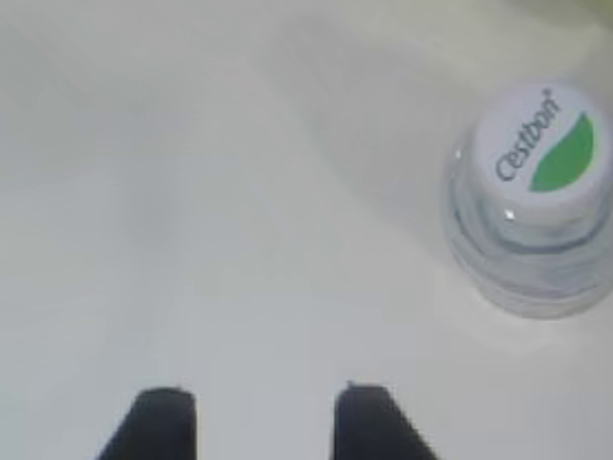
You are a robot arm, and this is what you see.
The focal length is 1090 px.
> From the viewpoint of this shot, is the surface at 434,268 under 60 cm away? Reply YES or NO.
YES
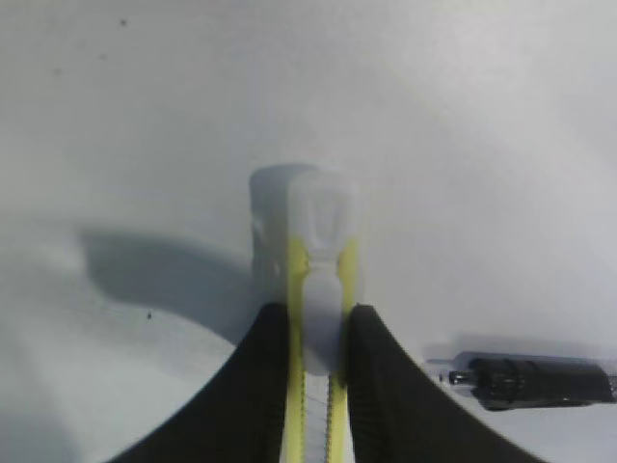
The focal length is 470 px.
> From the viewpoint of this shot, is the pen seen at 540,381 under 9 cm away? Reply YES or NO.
NO
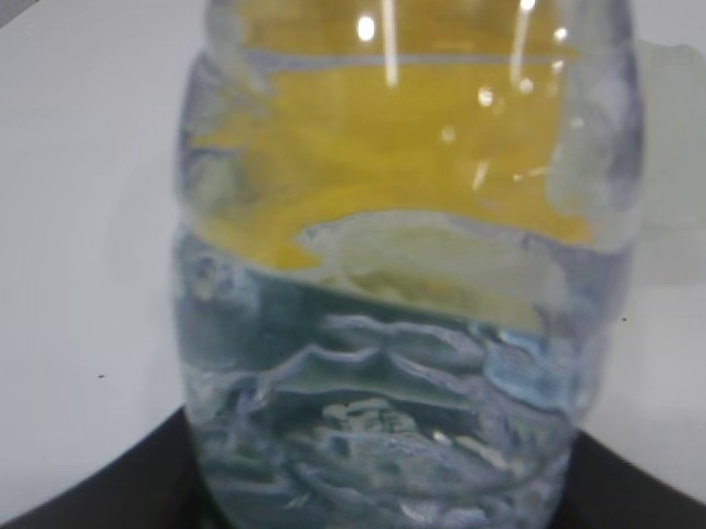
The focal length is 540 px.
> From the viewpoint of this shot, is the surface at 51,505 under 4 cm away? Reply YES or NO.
NO
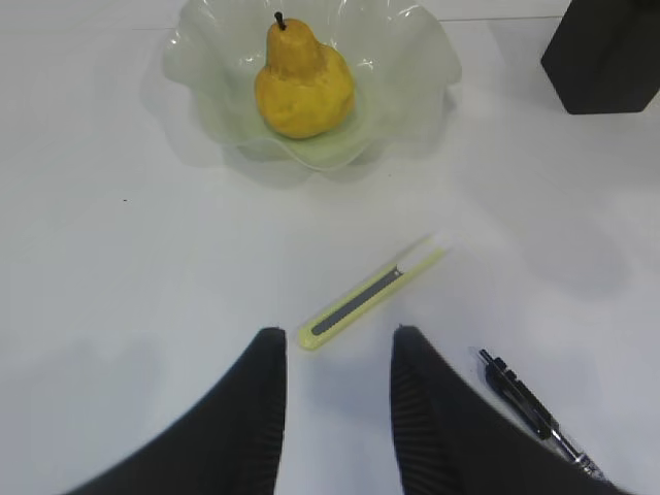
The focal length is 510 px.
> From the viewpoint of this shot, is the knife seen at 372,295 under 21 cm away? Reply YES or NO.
NO
